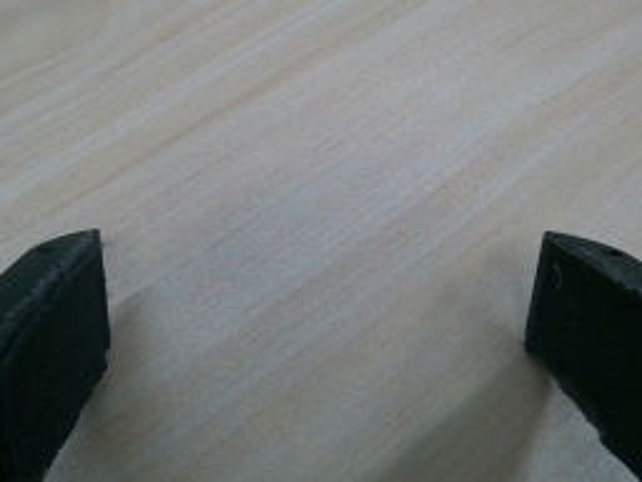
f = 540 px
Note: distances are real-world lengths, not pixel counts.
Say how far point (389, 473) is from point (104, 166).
Best guess: 86 millimeters.
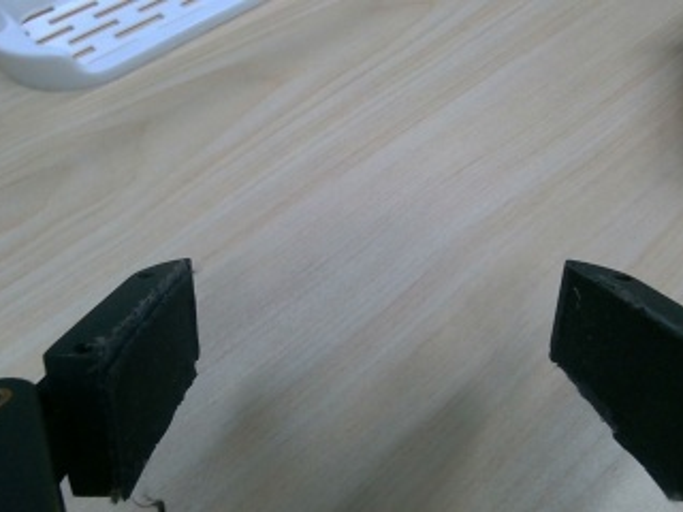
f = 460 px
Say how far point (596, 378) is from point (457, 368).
Best guess: 43 millimeters.
